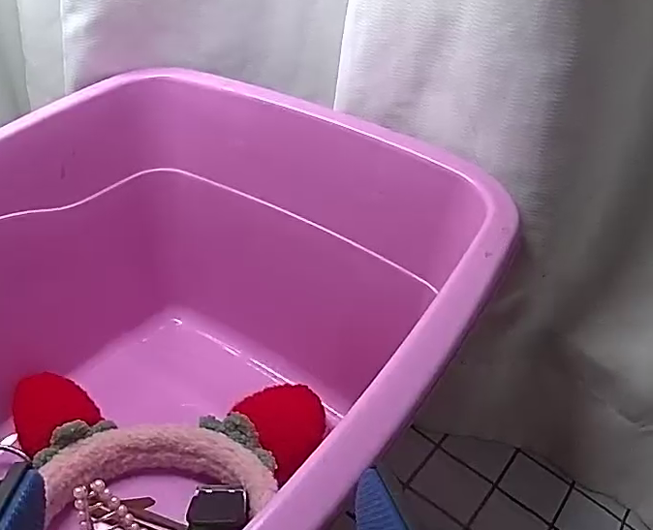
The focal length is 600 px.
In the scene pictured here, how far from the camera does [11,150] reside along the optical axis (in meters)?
0.29

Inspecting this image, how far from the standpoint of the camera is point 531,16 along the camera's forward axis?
222 mm

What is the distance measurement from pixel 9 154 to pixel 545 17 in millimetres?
272

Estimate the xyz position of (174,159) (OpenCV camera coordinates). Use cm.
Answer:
(-9.5, -6.9, 37.0)

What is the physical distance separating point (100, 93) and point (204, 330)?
0.620ft

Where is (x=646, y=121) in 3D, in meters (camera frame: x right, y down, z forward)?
(0.159, -0.073, 0.257)

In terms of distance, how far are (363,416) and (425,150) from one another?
0.532 feet

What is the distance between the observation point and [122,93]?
1.103 feet

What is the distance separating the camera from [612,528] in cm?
34.1

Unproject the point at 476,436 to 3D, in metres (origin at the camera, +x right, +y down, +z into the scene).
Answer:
(0.105, 0.113, 0.387)

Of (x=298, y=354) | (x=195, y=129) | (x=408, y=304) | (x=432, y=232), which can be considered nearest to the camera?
(x=432, y=232)

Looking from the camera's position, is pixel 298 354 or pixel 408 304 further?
pixel 298 354

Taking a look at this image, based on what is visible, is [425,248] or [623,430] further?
[623,430]

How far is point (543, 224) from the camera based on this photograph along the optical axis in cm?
28.6

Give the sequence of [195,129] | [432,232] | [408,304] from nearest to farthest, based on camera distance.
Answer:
[432,232]
[408,304]
[195,129]

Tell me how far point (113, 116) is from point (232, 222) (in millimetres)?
99

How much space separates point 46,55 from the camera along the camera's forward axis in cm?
42.3

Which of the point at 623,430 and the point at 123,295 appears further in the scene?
the point at 123,295

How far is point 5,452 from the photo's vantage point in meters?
0.33

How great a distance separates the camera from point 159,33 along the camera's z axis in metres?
0.33

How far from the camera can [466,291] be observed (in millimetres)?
209

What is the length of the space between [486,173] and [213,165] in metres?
0.17

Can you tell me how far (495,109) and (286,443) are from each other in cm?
21.2
